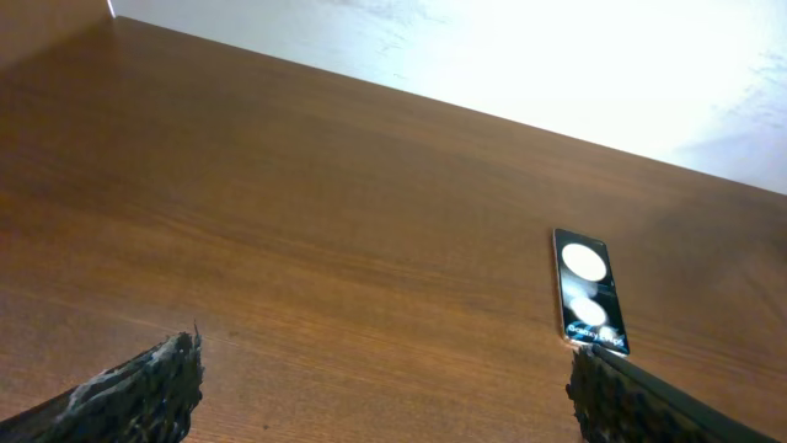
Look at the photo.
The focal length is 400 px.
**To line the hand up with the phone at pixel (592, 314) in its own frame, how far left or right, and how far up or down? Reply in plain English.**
It's 21.7 centimetres right and 21.0 centimetres down.

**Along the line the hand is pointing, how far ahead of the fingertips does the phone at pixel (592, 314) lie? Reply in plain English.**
27.6 centimetres ahead.

